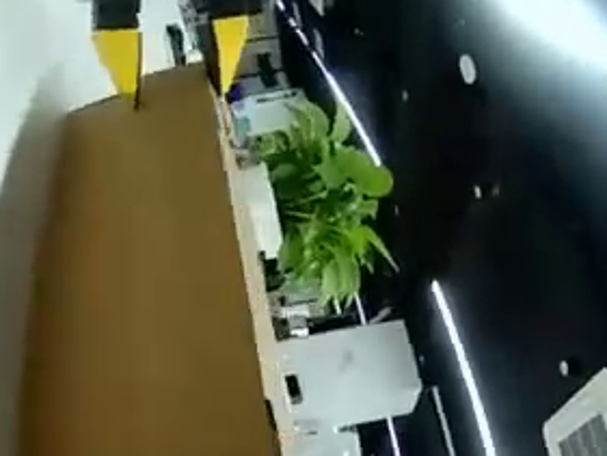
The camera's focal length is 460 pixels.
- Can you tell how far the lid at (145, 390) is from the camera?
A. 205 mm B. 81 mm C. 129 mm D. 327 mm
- C
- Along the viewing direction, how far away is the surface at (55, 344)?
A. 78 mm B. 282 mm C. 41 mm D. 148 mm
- D
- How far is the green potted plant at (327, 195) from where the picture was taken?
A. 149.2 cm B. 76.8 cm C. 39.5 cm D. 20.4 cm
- B
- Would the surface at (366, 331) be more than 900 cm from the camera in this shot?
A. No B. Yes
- A
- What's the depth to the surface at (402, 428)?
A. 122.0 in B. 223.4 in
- B
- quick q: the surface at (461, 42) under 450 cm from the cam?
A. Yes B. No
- A
